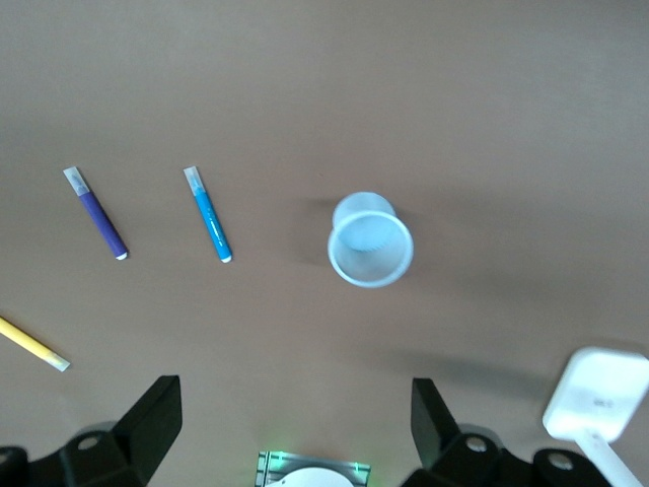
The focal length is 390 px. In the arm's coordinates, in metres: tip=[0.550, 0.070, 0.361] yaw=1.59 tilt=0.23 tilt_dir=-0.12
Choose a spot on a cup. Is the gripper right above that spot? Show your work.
Cup: at (370, 242)
Going straight down, the gripper lands at: (324, 196)
Error right in the picture ≈ 0.061 m
Error up in the picture ≈ -0.062 m
Picture right, in the arm's axes = (cos(yaw), sin(yaw)) = (cos(1.59), sin(1.59)) = (-0.019, 1.000)
Picture up, in the arm's axes = (-sin(yaw), cos(yaw)) = (-1.000, -0.019)
Move = error right * picture right + error up * picture up = 0.061 * (-0.019, 1.000) + (-0.062) * (-1.000, -0.019) = (0.061, 0.062) m
Goal = tip + move = (0.550, 0.070) + (0.061, 0.062) = (0.611, 0.132) m
Length of the move = sqrt(0.061^2 + 0.062^2) = 0.087 m
Lined up (within 0.02 m)? 0.087 >= 0.02, so no
